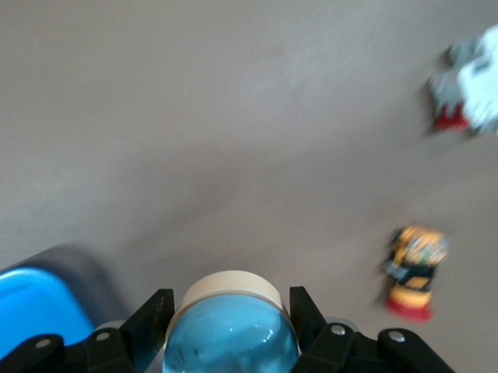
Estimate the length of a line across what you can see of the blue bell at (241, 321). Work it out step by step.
Real size ≈ 5.3 cm
Endpoints: (170, 321), (291, 321)
Size in pixels = 291 − 170 = 121 px
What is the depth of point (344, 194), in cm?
27.0
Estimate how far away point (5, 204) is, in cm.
25.7
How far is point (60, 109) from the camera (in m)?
0.24
